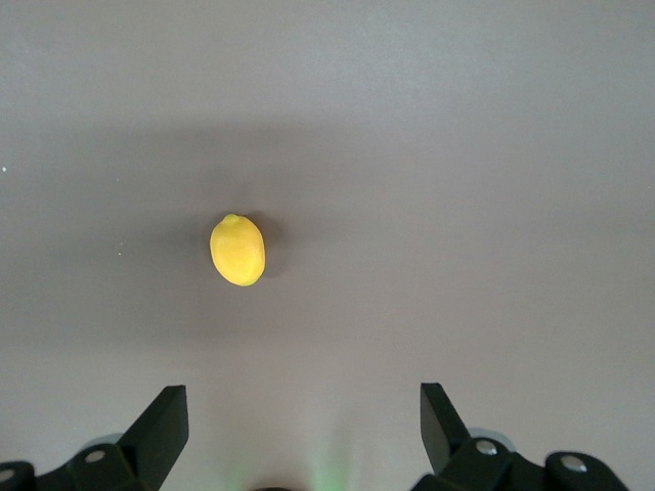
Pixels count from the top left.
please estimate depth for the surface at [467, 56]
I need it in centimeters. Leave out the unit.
44.1

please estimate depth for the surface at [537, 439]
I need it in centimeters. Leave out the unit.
64.0

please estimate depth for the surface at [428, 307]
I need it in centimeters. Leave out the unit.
55.2

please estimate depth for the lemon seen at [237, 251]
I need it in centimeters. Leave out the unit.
46.3

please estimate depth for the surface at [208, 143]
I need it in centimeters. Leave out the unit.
47.0

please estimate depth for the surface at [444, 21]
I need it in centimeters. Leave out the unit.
42.9

